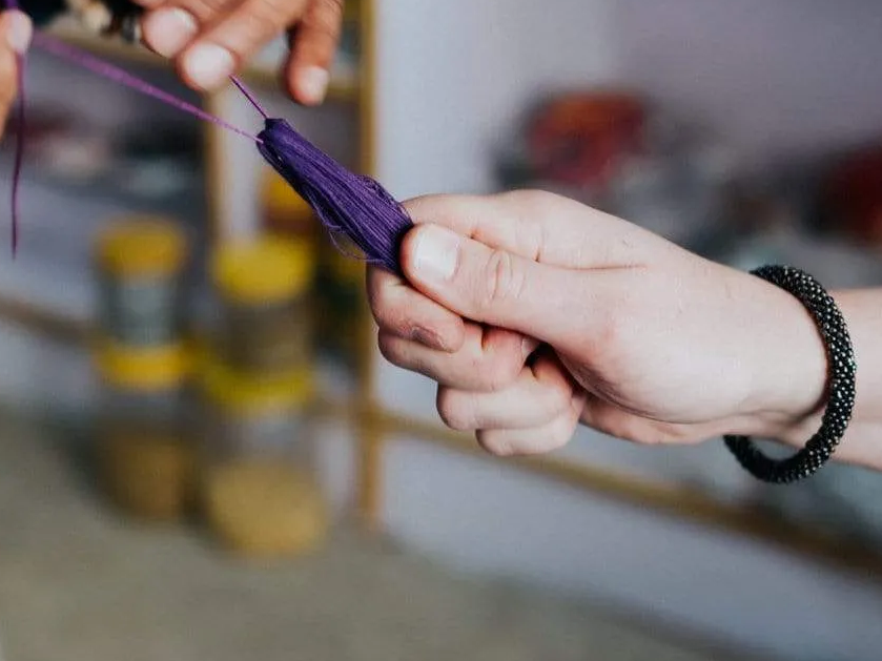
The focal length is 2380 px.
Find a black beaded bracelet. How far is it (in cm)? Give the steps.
Location: (834, 384)
Edge pixels: (795, 481), (821, 283)
Span in the image = √((821 − 795)² + (481 − 283)²) = 200 px
True span ≈ 6.2 cm
Distance = focal length × true span / span in the image = 2380 × 6.2 / 200 = 73.8 cm
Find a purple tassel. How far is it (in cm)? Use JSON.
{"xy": [274, 142], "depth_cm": 69.1}
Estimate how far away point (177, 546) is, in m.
1.163
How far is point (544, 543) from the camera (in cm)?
113.1
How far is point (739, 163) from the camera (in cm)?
116.7
